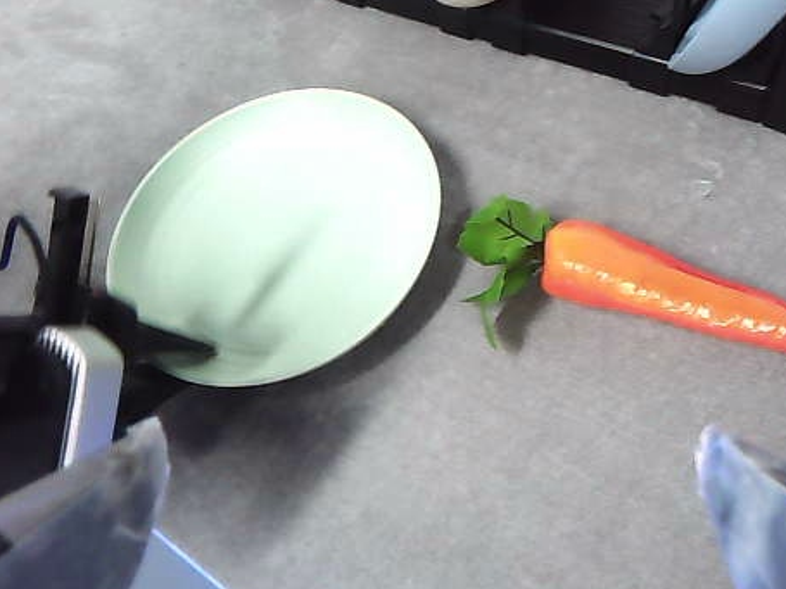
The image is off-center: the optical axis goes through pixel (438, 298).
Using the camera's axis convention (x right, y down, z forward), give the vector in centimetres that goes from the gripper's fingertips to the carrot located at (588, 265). (7.1, -4.2, 23.7)
